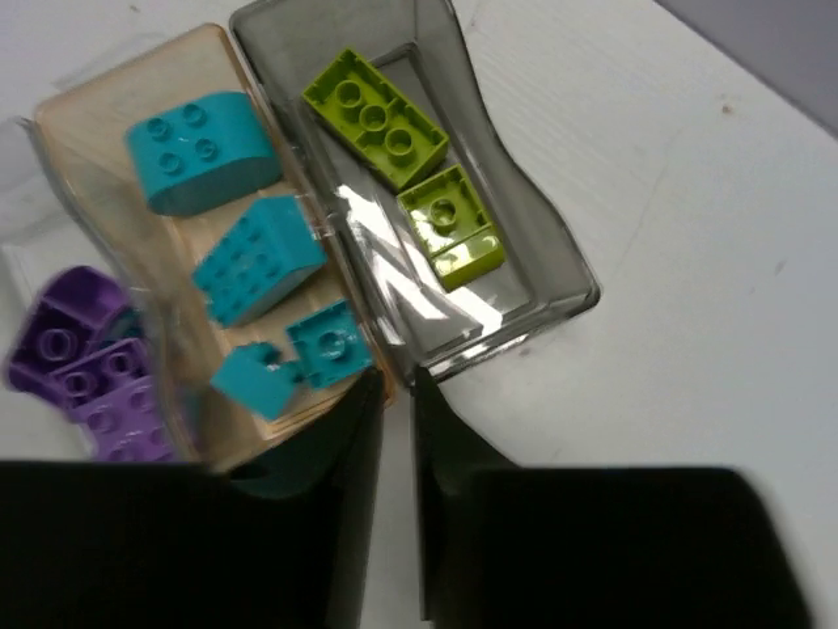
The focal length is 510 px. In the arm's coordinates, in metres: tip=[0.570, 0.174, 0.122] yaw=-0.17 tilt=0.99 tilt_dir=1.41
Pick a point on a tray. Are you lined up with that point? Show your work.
Tray: at (443, 330)
Going straight down, the gripper lands at: (402, 378)
Gap right in the picture ≈ 0.017 m
Gap up in the picture ≈ 0.023 m
Picture right, in the arm's axes = (cos(yaw), sin(yaw)) = (cos(-0.17), sin(-0.17)) = (0.986, -0.169)
Picture up, in the arm's axes = (-sin(yaw), cos(yaw)) = (0.169, 0.986)
Move = gap right · picture right + gap up · picture up = 0.017 · (0.986, -0.169) + 0.023 · (0.169, 0.986) = (0.021, 0.020) m
Target = tip + move = (0.570, 0.174) + (0.021, 0.020) = (0.591, 0.194) m
Distance to move = √(0.021² + 0.020²) = 0.029 m
Lined up (within 0.02 m)? 0.029 ≥ 0.02, so no
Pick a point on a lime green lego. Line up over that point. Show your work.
Lime green lego: at (359, 104)
Going straight down, the gripper lands at: (402, 378)
Gap right in the picture ≈ -0.022 m
Gap up in the picture ≈ 0.123 m
Picture right, in the arm's axes = (cos(yaw), sin(yaw)) = (cos(-0.17), sin(-0.17)) = (0.986, -0.169)
Picture up, in the arm's axes = (-sin(yaw), cos(yaw)) = (0.169, 0.986)
Move = gap right · picture right + gap up · picture up = -0.022 · (0.986, -0.169) + 0.123 · (0.169, 0.986) = (-0.001, 0.125) m
Target = tip + move = (0.570, 0.174) + (-0.001, 0.125) = (0.569, 0.299) m
Distance to move = √((-0.001)² + 0.125²) = 0.125 m
Lined up before moving (within 0.02 m)? 0.125 ≥ 0.02, so no
